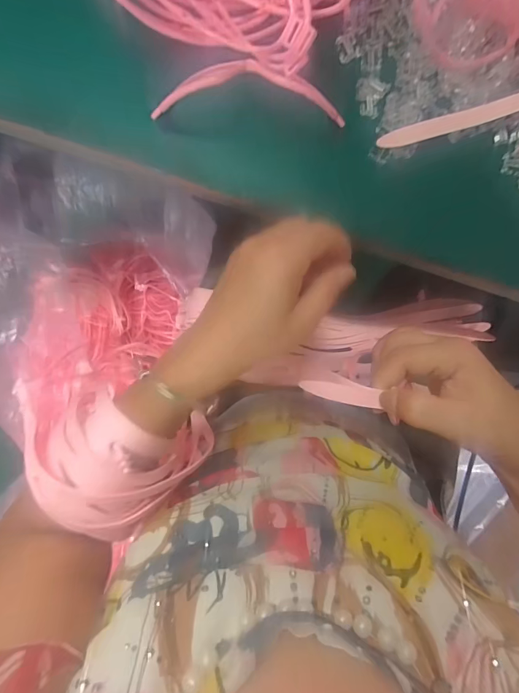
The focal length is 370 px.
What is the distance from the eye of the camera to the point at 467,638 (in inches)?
7.29

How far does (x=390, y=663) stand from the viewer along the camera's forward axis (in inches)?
6.76

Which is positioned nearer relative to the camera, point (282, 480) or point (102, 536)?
point (102, 536)

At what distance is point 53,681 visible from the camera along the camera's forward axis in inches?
6.81

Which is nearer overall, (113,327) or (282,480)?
(282,480)

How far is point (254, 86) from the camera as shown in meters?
0.26

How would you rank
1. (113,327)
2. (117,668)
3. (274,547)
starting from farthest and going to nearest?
(113,327) > (274,547) > (117,668)

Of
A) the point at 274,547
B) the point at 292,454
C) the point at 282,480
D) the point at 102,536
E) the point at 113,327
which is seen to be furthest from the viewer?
the point at 113,327

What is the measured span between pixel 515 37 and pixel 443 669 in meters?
0.41

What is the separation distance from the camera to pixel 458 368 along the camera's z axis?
230mm

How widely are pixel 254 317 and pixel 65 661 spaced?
0.660 ft

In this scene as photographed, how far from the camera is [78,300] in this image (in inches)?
28.69

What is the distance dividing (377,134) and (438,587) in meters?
0.32

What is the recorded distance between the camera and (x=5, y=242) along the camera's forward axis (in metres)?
0.54

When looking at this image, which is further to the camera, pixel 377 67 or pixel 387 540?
pixel 377 67

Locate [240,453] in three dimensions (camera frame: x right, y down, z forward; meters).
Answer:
(-0.018, 0.099, 0.339)

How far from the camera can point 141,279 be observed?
0.80 m

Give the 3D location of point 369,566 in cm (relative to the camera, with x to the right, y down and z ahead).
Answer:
(6.6, 13.2, 22.0)

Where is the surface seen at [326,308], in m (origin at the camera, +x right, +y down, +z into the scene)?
(0.044, -0.025, 0.242)

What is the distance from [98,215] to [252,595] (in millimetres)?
709

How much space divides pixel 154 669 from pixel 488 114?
416 millimetres

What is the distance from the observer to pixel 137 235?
745 millimetres

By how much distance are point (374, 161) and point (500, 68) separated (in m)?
0.12
